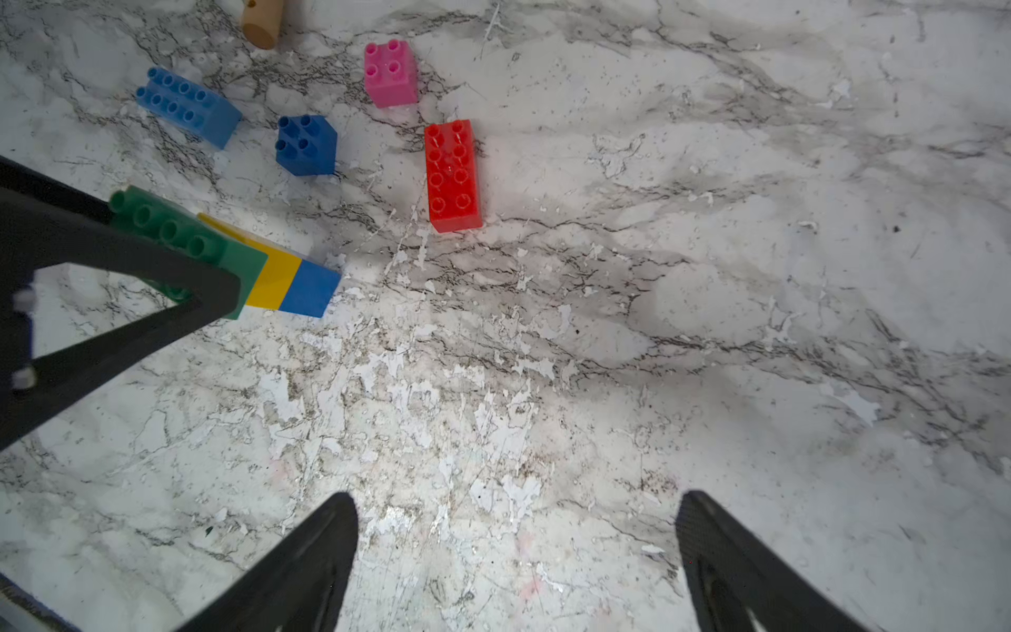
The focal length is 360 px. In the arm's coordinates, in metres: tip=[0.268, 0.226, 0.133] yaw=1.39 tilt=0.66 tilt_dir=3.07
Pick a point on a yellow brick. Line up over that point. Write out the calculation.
Yellow brick: at (271, 286)
Where the gripper would land: (526, 444)
Gap right in the picture ≈ -0.137 m
Gap up in the picture ≈ 0.081 m
Picture right, in the arm's axes = (cos(yaw), sin(yaw)) = (cos(1.39), sin(1.39)) = (0.180, 0.984)
Picture up, in the arm's axes = (-sin(yaw), cos(yaw)) = (-0.984, 0.180)
Move = gap right × picture right + gap up × picture up = -0.137 × (0.180, 0.984) + 0.081 × (-0.984, 0.180) = (-0.104, -0.120) m
Target = tip + move = (0.268, 0.226) + (-0.104, -0.120) = (0.164, 0.106) m
Distance to move = √((-0.104)² + (-0.120)²) = 0.159 m
Lined up before moving (within 0.02 m)? 0.159 ≥ 0.02, so no
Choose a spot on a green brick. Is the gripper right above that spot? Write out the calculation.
Green brick: at (145, 216)
Where the gripper would land: (526, 444)
Gap right in the picture ≈ -0.154 m
Gap up in the picture ≈ 0.095 m
Picture right, in the arm's axes = (cos(yaw), sin(yaw)) = (cos(1.39), sin(1.39)) = (0.180, 0.984)
Picture up, in the arm's axes = (-sin(yaw), cos(yaw)) = (-0.984, 0.180)
Move = gap right × picture right + gap up × picture up = -0.154 × (0.180, 0.984) + 0.095 × (-0.984, 0.180) = (-0.121, -0.134) m
Target = tip + move = (0.268, 0.226) + (-0.121, -0.134) = (0.147, 0.092) m
Distance to move = √((-0.121)² + (-0.134)²) = 0.181 m
Lined up (within 0.02 m)? 0.181 ≥ 0.02, so no
